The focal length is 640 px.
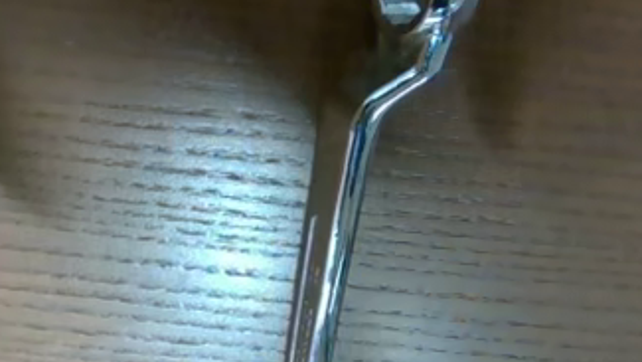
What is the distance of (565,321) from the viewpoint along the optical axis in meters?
0.141

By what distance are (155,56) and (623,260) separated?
102 millimetres

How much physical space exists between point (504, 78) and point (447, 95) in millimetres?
11

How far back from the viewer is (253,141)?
12.1 centimetres

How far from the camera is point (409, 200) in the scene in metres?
0.128

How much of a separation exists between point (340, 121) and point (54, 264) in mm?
66

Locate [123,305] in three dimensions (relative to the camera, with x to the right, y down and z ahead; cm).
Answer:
(-4.2, 2.7, 13.4)

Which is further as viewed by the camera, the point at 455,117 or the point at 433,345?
the point at 433,345

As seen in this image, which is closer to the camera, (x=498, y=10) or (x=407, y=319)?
(x=498, y=10)

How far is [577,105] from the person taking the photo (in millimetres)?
122

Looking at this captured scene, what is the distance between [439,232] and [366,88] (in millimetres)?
36

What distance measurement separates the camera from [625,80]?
12.1 cm

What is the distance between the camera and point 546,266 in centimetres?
13.5

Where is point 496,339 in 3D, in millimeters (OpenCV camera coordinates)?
(38, 35, 142)

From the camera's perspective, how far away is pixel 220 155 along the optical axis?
0.400 ft

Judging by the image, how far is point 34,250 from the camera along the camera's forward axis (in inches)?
5.02

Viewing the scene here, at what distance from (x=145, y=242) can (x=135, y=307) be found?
16 millimetres

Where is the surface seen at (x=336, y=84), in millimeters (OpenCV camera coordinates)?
(3, -17, 118)

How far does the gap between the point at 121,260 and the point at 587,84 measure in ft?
0.315

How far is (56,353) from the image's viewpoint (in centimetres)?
13.8

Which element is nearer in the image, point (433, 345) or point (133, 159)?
point (133, 159)
